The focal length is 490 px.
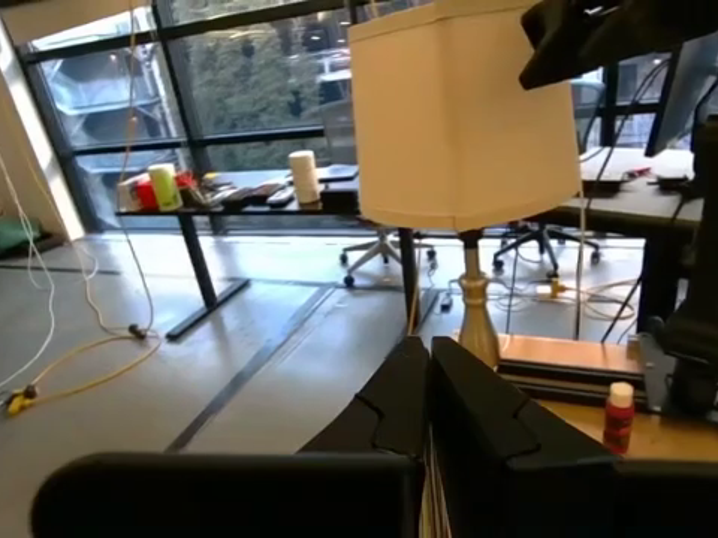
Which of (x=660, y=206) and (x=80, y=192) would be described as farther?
(x=80, y=192)

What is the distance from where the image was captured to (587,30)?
348mm

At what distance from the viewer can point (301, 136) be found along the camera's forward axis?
12.278 ft

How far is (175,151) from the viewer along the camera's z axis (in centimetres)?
416.7

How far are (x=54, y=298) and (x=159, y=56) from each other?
201.3 centimetres

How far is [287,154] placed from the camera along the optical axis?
150.96 inches

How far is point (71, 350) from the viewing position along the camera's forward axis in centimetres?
283.1

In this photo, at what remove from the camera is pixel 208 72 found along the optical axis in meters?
3.793

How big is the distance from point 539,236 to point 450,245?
641mm

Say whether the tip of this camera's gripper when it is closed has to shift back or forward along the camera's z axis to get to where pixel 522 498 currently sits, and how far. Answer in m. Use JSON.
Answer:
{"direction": "back", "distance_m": 0.057}

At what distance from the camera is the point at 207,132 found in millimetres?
4003

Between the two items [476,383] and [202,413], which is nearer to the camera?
[476,383]

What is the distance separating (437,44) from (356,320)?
2.355 m

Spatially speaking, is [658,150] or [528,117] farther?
[658,150]

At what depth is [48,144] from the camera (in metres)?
4.407

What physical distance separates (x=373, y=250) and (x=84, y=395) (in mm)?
1873

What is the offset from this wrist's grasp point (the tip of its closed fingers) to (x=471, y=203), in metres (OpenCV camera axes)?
(0.094, -0.083, 0.354)

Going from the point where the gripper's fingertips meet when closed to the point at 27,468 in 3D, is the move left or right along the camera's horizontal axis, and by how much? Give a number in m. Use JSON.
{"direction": "left", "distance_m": 1.359}

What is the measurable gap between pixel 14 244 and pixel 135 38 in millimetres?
2172

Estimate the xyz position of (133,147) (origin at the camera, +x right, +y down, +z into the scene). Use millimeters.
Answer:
(-1954, -1062, 4287)

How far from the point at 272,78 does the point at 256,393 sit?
8.000 ft

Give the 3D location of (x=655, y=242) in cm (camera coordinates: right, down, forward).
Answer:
(63.3, -5.6, 100.0)

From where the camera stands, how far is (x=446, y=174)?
1.513 feet

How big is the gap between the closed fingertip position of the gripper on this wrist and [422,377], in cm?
2.7

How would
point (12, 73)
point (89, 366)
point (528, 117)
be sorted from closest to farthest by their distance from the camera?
point (528, 117) < point (89, 366) < point (12, 73)

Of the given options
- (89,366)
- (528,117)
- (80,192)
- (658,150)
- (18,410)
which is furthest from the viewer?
(80,192)

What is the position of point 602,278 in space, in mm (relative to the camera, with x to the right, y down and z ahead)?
(1402, 56, 2722)
